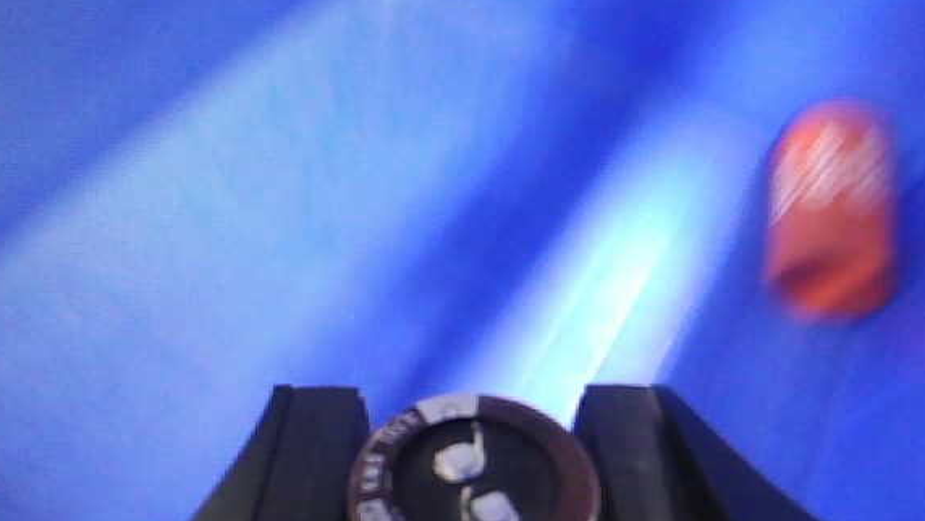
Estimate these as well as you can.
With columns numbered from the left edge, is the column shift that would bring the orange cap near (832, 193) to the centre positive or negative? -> negative
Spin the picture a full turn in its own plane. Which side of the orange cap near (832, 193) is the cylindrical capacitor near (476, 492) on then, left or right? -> left
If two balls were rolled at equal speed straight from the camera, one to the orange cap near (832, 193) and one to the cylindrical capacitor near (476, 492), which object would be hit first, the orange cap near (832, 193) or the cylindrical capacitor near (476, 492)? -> the cylindrical capacitor
